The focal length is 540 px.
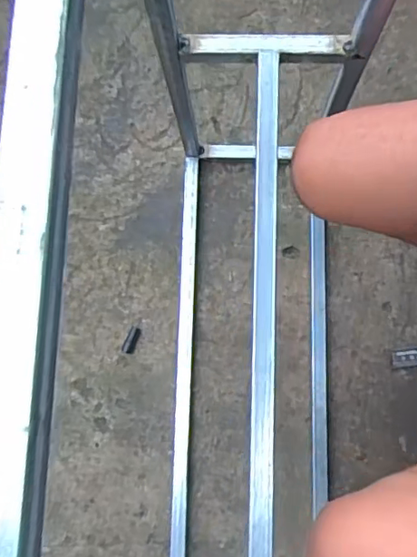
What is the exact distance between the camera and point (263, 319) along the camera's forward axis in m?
0.482

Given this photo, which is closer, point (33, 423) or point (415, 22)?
point (33, 423)

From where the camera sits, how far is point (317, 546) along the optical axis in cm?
48.0

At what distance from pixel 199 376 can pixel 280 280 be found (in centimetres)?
17.8

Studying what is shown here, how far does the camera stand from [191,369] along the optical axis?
0.768 m

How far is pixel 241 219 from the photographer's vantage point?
79.4 centimetres

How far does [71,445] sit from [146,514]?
0.451 ft

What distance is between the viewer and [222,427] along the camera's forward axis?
0.759 meters

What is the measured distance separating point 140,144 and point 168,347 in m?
0.307

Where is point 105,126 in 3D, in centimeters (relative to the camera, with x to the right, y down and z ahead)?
(-15.7, -23.4, 81.2)

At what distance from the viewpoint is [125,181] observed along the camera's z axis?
0.803 m

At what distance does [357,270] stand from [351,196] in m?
0.323

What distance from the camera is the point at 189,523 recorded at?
2.460ft

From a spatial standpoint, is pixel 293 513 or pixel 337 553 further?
pixel 293 513

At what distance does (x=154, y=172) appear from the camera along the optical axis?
803mm

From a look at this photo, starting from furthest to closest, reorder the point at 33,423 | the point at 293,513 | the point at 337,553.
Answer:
1. the point at 293,513
2. the point at 337,553
3. the point at 33,423

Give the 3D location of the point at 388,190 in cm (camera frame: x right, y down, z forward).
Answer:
(15.6, -7.6, 45.5)

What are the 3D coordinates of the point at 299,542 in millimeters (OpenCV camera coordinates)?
(123, 351, 744)

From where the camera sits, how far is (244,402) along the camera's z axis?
2.504 ft

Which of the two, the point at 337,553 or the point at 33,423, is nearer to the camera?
the point at 33,423

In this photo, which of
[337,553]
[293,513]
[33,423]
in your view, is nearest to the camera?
[33,423]

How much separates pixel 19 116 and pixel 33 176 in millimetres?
23

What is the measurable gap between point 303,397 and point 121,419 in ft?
0.832
